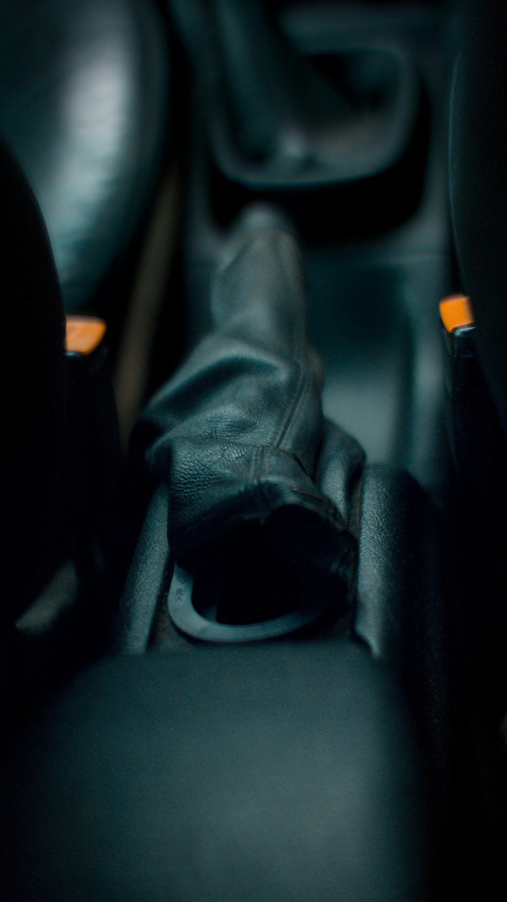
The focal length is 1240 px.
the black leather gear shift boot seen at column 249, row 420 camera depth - 69.9 cm.
